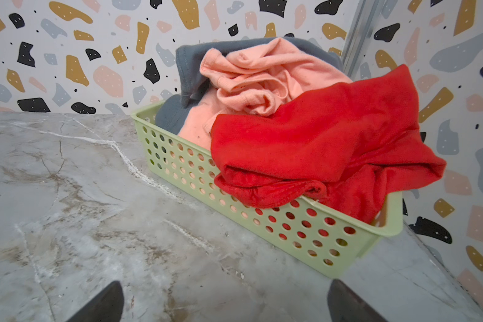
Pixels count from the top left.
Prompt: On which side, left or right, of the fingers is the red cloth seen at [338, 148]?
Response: right

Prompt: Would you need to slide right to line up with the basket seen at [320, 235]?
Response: yes

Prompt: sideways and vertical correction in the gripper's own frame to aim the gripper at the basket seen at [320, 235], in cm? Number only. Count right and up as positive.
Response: [8.2, -3.7]

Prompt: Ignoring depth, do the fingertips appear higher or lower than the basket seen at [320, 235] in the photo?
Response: lower

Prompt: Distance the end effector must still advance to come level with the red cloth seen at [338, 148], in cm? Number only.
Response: 9.5

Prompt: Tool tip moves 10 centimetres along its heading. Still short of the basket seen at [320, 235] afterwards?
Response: no

